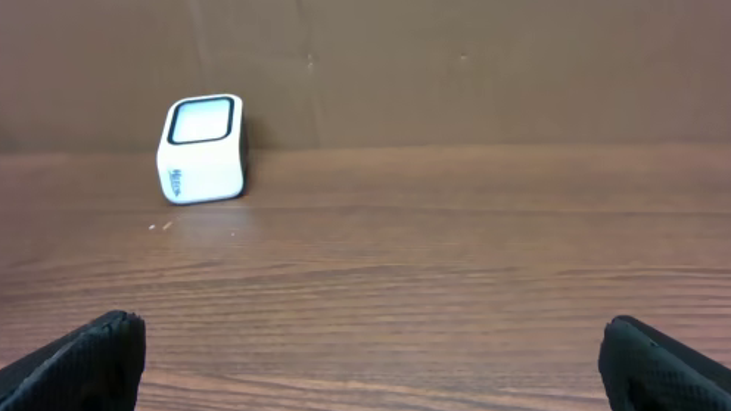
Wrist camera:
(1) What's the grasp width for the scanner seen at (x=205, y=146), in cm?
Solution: 9.4 cm.
